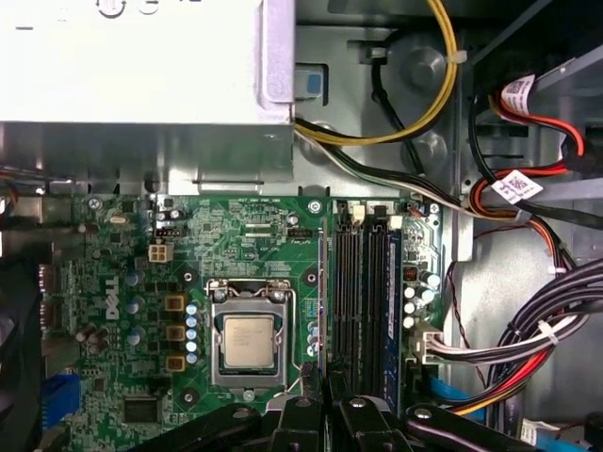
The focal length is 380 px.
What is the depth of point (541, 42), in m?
0.171
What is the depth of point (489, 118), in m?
0.220
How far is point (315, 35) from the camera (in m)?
0.235
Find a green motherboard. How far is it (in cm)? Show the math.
Position in the image: (193, 297)
Endpoints: (60, 323), (413, 323)
Size in pixels = 413 − 60 = 353 px
Real size ≈ 21.4 cm
Depth = focal length × real size ÷ size in pixels = 380 × 21.4 ÷ 353 = 23.0 cm
